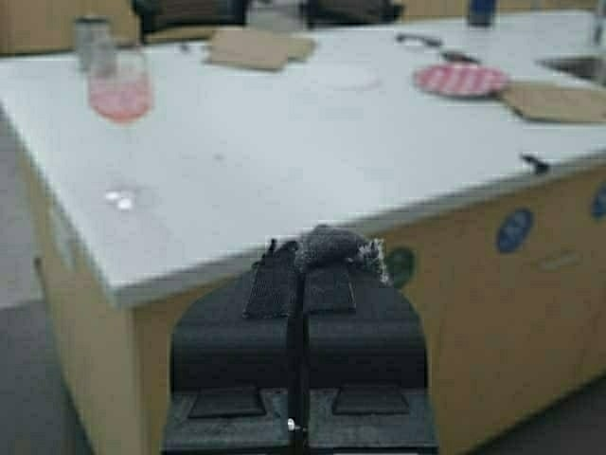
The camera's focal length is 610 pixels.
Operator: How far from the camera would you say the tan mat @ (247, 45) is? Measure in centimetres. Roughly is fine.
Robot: 146 cm
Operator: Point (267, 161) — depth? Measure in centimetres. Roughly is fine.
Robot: 93 cm
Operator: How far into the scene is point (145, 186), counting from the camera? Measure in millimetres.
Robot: 836 mm
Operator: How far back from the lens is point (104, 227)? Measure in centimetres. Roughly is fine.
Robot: 74 cm
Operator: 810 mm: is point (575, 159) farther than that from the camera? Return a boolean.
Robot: true
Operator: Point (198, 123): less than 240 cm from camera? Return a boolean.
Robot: true
